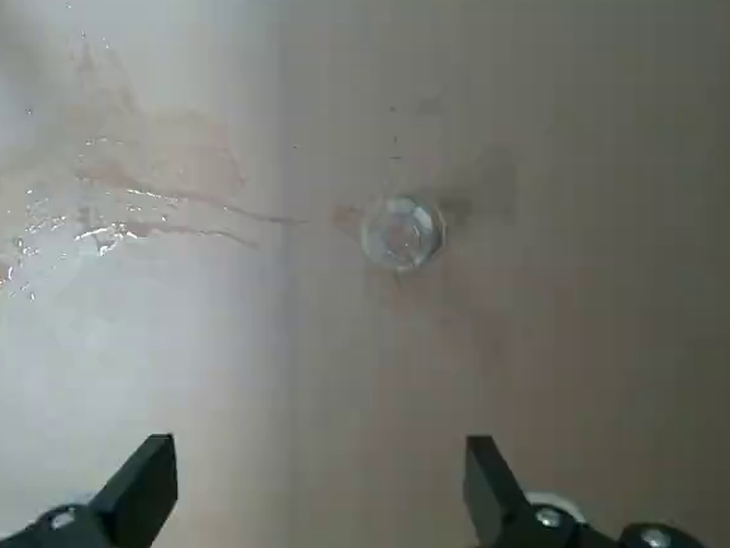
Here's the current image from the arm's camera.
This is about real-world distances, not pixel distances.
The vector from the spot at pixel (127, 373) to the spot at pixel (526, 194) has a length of 544 millimeters.
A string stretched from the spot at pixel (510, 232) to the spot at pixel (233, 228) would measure 331 millimeters.
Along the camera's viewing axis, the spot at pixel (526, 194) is 576 millimeters out.
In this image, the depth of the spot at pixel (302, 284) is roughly 600 millimeters.
